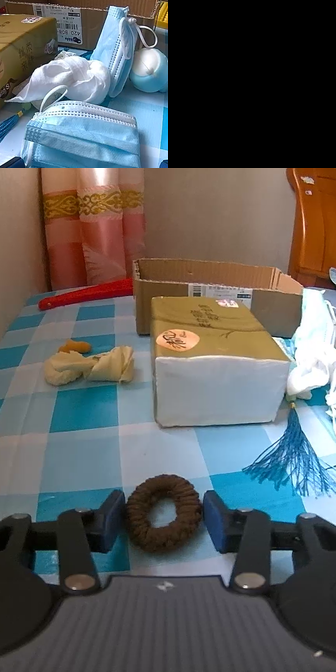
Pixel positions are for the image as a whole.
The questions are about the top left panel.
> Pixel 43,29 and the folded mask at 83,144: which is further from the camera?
pixel 43,29
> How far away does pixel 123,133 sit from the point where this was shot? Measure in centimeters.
14.3 centimeters
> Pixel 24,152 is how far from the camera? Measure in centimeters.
14.5 centimeters
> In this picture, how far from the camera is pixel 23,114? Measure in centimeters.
19.3 centimeters
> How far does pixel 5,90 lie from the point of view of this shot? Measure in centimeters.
19.5 centimeters
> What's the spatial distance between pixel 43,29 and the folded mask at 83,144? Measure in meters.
0.150 meters
